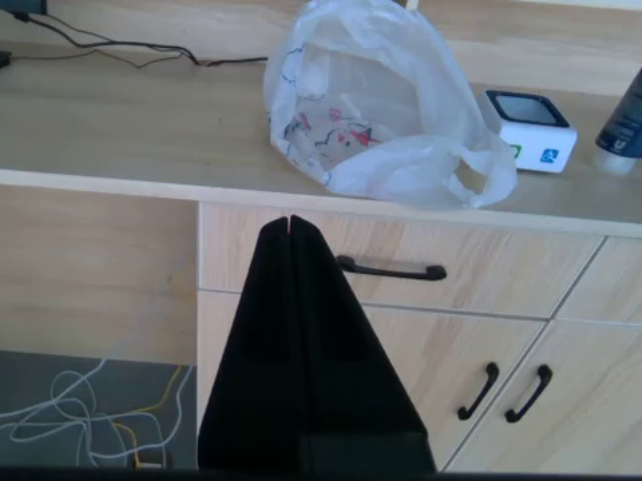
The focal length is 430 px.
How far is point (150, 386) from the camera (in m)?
1.363
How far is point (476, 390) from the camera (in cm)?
65.2
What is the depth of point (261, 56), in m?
0.857
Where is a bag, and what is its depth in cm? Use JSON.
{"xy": [379, 100], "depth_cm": 63.2}
